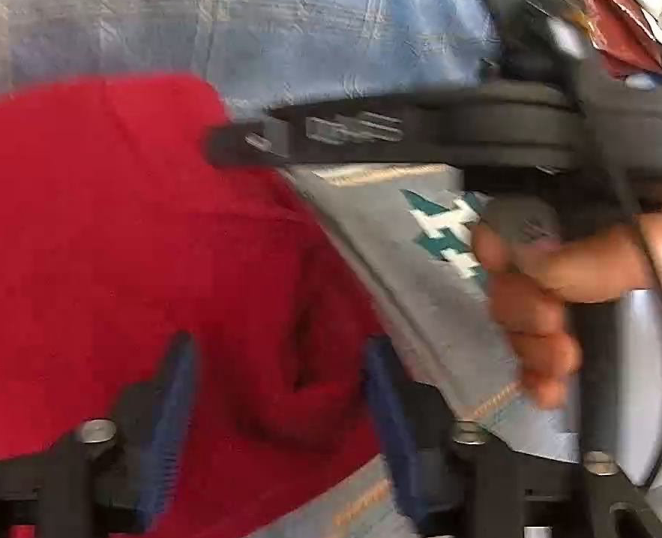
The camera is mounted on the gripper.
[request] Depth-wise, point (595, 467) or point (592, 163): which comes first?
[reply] Point (595, 467) is closer to the camera.
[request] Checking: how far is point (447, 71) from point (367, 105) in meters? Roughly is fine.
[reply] Straight line: 0.46 m.
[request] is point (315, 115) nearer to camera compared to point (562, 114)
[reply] no
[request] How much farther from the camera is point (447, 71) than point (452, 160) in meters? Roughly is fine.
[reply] by 0.40 m
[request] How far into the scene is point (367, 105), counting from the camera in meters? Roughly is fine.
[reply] Looks like 0.12 m.
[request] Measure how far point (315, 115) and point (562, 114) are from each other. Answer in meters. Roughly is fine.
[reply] They're about 0.07 m apart.
